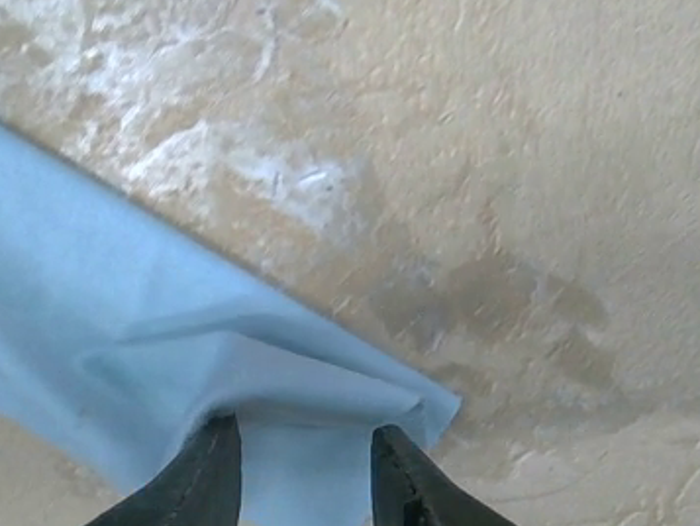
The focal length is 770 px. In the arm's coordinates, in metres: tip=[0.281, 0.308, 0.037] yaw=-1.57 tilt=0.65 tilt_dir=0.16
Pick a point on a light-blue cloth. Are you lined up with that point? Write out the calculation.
Light-blue cloth: at (55, 305)
Spot straight below the gripper: (318, 419)
Offset right in the image ≈ -0.057 m
Offset up in the image ≈ 0.024 m
Image right, in the arm's axes = (cos(yaw), sin(yaw)) = (cos(-1.57), sin(-1.57)) = (0.001, -1.000)
Image up, in the arm's axes = (-sin(yaw), cos(yaw)) = (1.000, 0.001)
Move = offset right × image right + offset up × image up = -0.057 × (0.001, -1.000) + 0.024 × (1.000, 0.001) = (0.024, 0.057) m
Target = tip + move = (0.281, 0.308) + (0.024, 0.057) = (0.305, 0.365) m
Distance to move = √(0.024² + 0.057²) = 0.062 m
Lined up (within 0.02 m)? 0.062 ≥ 0.02, so no
